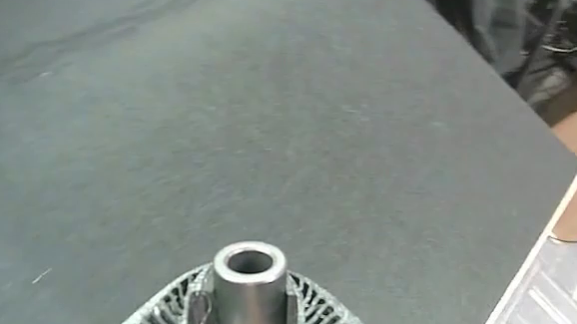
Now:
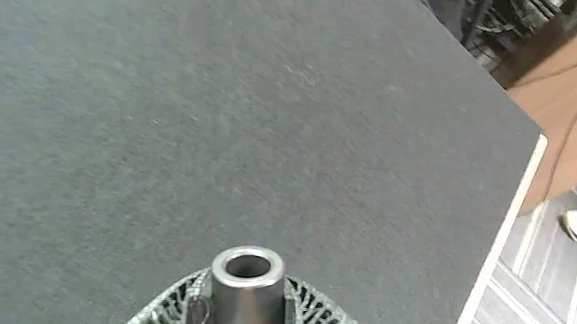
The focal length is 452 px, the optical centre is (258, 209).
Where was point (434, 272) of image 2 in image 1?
[464, 284]
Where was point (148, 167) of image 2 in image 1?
[232, 188]
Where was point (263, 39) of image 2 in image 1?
[325, 83]
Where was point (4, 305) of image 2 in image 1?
[133, 282]
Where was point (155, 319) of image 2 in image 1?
on the gripper
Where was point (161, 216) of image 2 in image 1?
[240, 225]
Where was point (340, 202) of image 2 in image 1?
[384, 221]
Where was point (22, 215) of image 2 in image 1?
[145, 220]
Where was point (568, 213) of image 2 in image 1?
out of view
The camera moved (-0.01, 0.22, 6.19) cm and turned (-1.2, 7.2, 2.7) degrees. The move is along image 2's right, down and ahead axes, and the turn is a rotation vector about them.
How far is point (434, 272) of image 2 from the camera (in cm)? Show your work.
In image 1: (464, 284)
Lens distortion: small
Corrected for the turn = (464, 284) rotated by (1.2, -7.2, -2.7) degrees = (401, 263)
Shift in x = 401 − 434 = -33 px
Pixels from centre = 401 − 258 = 143 px
Depth = (focal length × move right − pixels from centre × move ahead) / shift = (452 × (-0.01) − 143 × 6.19) / (-33) = (-4.52 − 885.17) / (-33) = -889.69 / (-33) = 27.0 cm
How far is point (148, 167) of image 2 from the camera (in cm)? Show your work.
In image 1: (232, 188)
Lens distortion: small
Corrected for the turn = (232, 188) rotated by (1.2, -7.2, -2.7) degrees = (173, 181)
Shift in x = 173 − 148 = 25 px
Pixels from centre = 173 − 258 = -85 px
Depth = (focal length × move right − pixels from centre × move ahead) / shift = (452 × (-0.01) − (-85) × 6.19) / 25 = (-4.52 − (-526.15)) / 25 = 521.63 / 25 = 20.9 cm
